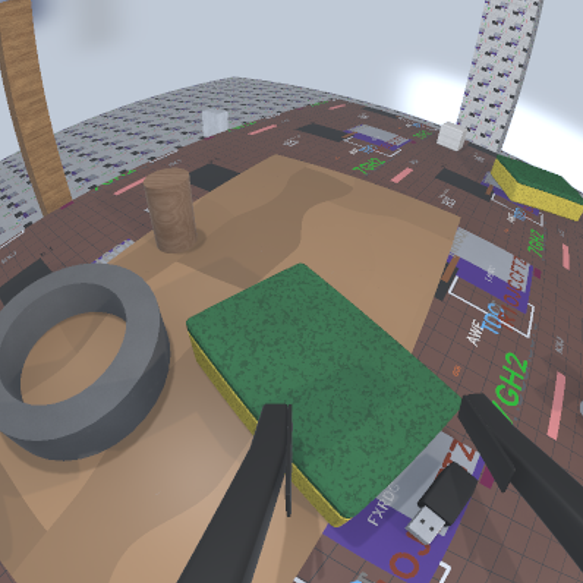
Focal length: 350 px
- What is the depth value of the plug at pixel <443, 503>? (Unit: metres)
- Approximately 0.114 metres.
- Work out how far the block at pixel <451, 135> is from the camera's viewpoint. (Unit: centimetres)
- Approximately 41.9 centimetres.
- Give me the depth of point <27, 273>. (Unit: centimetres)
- Approximately 21.1 centimetres.
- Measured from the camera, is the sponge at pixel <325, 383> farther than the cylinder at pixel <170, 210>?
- No.
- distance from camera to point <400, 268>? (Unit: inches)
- Approximately 9.0 inches.
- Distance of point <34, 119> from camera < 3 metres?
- Yes.
